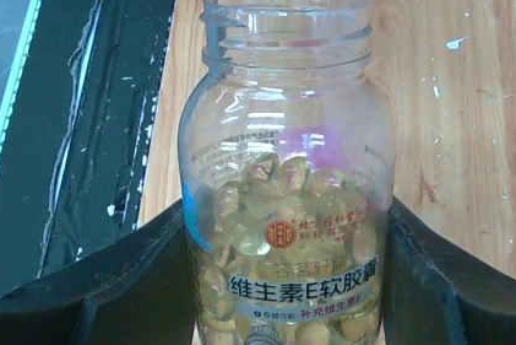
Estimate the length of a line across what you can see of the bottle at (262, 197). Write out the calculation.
Actual size ≈ 4.5 cm
Opposite edges: (184, 197), (391, 197)
Size in the image = 391 − 184 = 207 px
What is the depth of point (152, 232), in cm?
10.8
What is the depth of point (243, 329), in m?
0.103
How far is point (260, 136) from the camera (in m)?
0.089
